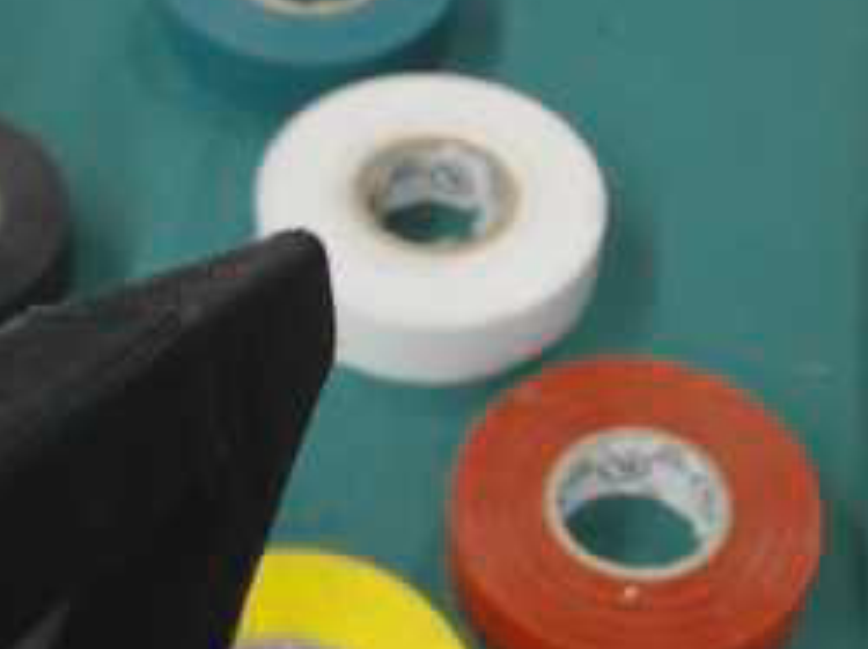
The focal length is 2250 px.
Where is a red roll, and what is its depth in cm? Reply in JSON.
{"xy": [612, 636], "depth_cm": 41.1}
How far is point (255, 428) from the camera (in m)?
0.137
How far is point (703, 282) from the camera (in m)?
0.495
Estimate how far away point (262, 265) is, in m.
0.139
